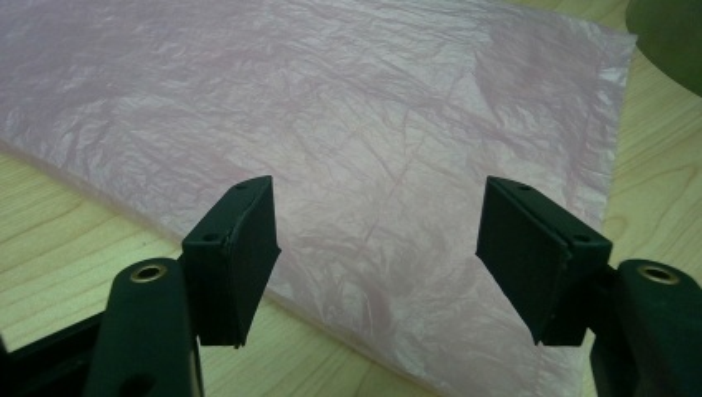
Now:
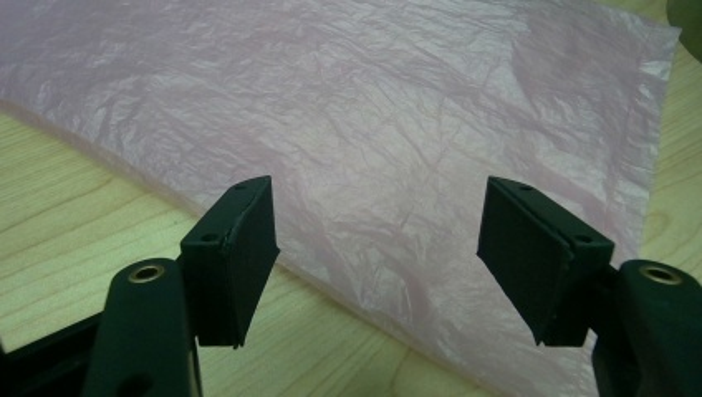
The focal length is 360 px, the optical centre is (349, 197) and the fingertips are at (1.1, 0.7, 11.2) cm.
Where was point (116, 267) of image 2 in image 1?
[84, 291]
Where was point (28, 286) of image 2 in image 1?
out of view
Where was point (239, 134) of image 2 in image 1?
[206, 153]
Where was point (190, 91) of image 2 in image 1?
[158, 111]
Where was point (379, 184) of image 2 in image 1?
[345, 198]
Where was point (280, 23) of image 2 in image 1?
[250, 42]
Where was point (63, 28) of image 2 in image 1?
[35, 55]
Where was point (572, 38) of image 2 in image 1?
[533, 48]
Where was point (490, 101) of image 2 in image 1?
[454, 112]
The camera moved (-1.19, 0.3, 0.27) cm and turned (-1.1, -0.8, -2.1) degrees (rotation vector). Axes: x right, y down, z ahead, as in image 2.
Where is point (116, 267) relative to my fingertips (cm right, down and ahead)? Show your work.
Match in image 1: (84, 291)
Lens distortion: small
Without the rotation = (84, 291) rotated by (1.1, 0.8, 2.1) degrees = (90, 273)
Shift in x = 90 − 116 = -26 px
Pixels from centre = 90 − 349 = -259 px
Depth = (focal length × move right − pixels from centre × move ahead) / shift = (360 × (-1.19) − (-259) × 0.27) / (-26) = (-428.4 − (-69.93)) / (-26) = -358.47 / (-26) = 13.8 cm
Right of the camera = (x − centre x) × depth / focal length = (116 − 349) × 13.8 / 360 = -8.9 cm
Down from the camera = (y − centre y) × depth / focal length = (267 − 197) × 13.8 / 360 = 2.7 cm
Offset = (right, down, depth) − fingertips = (-8.9, 2.7, 13.8) − (1.1, 0.7, 11.2) = (-10.0, 2.0, 2.6) cm
Between the fingers? no
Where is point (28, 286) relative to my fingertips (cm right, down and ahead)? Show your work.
Match in image 1: out of view, so can't triangulate
Depth by eye ≈ 12.4 cm
Right of the camera = (x − centre x) × depth / focal length = (28 − 349) × 12.4 / 360 = -11.1 cm
Down from the camera = (y − centre y) × depth / focal length = (286 − 197) × 12.4 / 360 = 3.1 cm
Offset = (right, down, depth) − fingertips = (-11.1, 3.1, 12.4) − (1.1, 0.7, 11.2) = (-12.2, 2.4, 1.2) cm
Between the fingers? no
